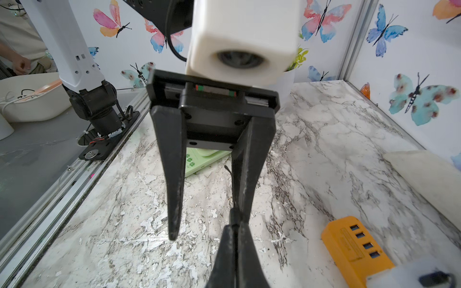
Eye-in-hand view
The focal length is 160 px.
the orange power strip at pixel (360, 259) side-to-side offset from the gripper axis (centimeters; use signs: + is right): 16
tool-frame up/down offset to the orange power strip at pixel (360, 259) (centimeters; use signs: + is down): 12
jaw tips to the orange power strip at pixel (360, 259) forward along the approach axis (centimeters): 6
